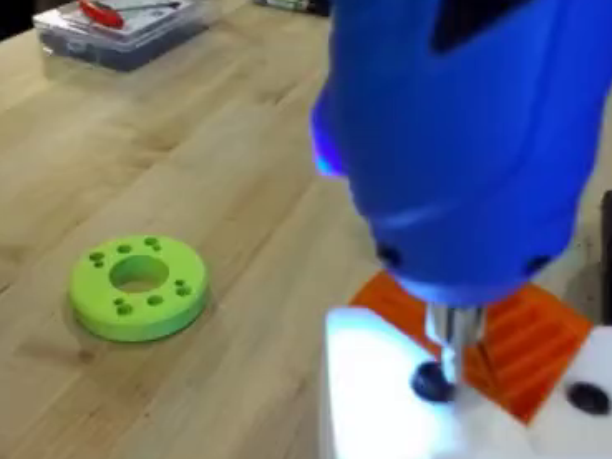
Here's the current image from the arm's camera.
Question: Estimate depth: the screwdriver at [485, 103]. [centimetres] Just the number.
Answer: 8.6

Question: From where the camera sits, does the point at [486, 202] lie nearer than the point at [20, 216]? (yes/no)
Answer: Yes

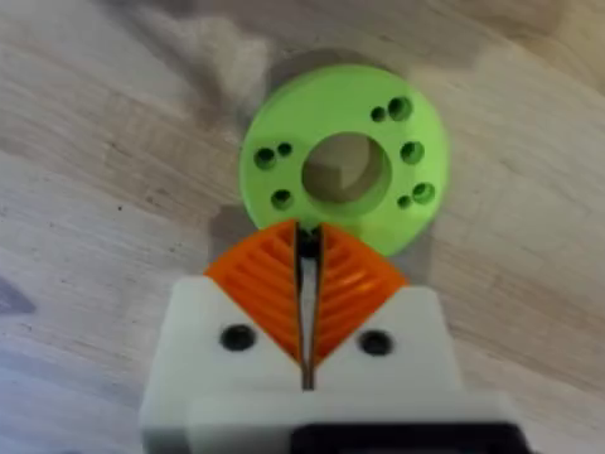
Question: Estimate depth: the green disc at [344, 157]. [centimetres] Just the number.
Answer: 20.8

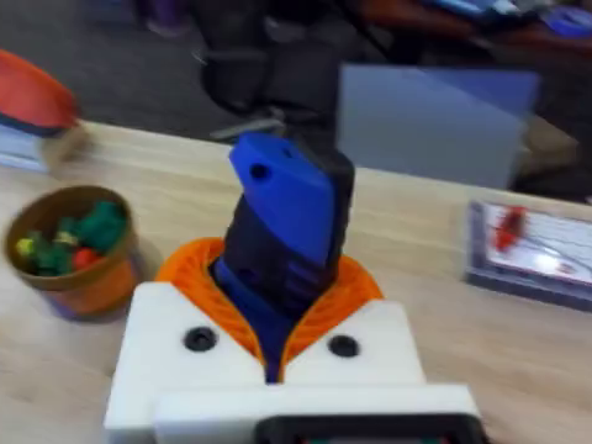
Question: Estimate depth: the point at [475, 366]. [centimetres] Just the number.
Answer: 50.6

